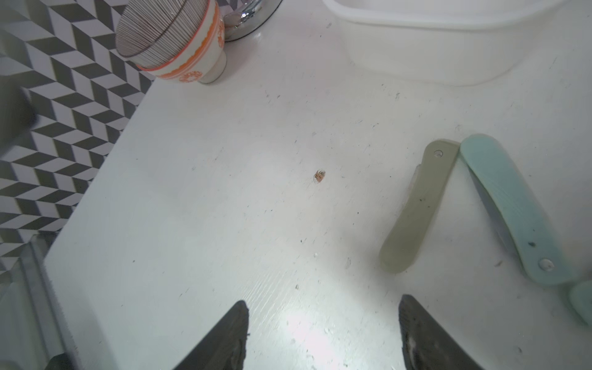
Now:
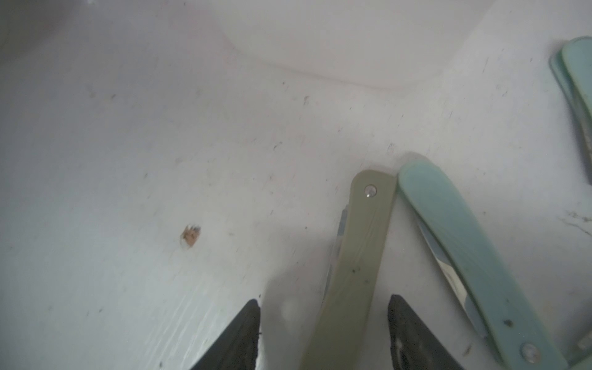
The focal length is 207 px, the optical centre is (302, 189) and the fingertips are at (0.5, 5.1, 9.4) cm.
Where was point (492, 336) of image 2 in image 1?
[518, 253]
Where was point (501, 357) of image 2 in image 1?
[523, 267]
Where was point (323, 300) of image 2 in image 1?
[398, 216]
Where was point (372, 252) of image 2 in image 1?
[434, 189]
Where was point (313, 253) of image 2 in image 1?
[394, 192]
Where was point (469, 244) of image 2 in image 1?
[509, 193]
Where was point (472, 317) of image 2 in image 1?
[505, 240]
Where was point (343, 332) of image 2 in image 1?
[409, 235]
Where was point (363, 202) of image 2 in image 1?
[431, 160]
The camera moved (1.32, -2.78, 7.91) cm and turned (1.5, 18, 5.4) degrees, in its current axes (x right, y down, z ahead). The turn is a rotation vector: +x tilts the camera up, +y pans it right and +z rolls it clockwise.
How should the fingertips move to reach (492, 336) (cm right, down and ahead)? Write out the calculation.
Match in image 1: (518, 253)
Lens distortion: small
Without the rotation = (518, 253) rotated by (-1.5, -18, -5.4) degrees = (418, 231)
Parallax in y = 231 - 336 = -105 px
Pixels from centre = 231 - 189 = 42 px
Depth = (focal length × move down - pixels from centre × move ahead) / parallax = (207 × (-2.78) - 42 × 7.91) / (-105) = (-575.46 - 332.22) / (-105) = -907.68 / (-105) = 8.6 cm
Right of the camera ≈ 7.9 cm
Down from the camera ≈ 5.7 cm
From the fingertips = (right, down, depth) - fingertips = (7.9, 5.7, 8.6) - (0.5, 5.1, 9.4) = (7.4, 0.6, -0.8) cm
Between the fingers? no
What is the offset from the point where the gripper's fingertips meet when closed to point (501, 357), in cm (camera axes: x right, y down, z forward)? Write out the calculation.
Match in image 1: (523, 267)
Lens distortion: small
Without the rotation = (523, 267) rotated by (-1.5, -18, -5.4) degrees = (422, 241)
Parallax in y = 241 - 357 = -116 px
Pixels from centre = 241 - 189 = 52 px
Depth = (focal length × move down - pixels from centre × move ahead) / parallax = (207 × (-2.78) - 52 × 7.91) / (-116) = (-575.46 - 411.32) / (-116) = -986.78 / (-116) = 8.5 cm
Right of the camera ≈ 8.2 cm
Down from the camera ≈ 6.5 cm
From the fingertips = (right, down, depth) - fingertips = (8.2, 6.5, 8.5) - (0.5, 5.1, 9.4) = (7.7, 1.4, -0.9) cm
Between the fingers? no
